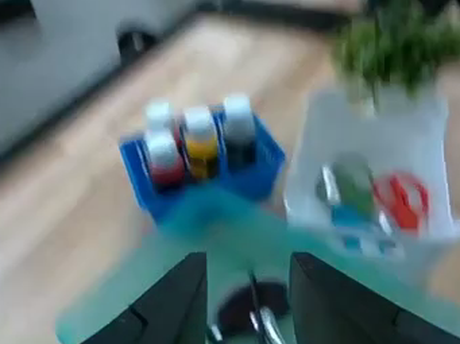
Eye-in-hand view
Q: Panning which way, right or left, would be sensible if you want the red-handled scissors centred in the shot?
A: right
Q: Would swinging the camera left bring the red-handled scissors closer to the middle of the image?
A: no
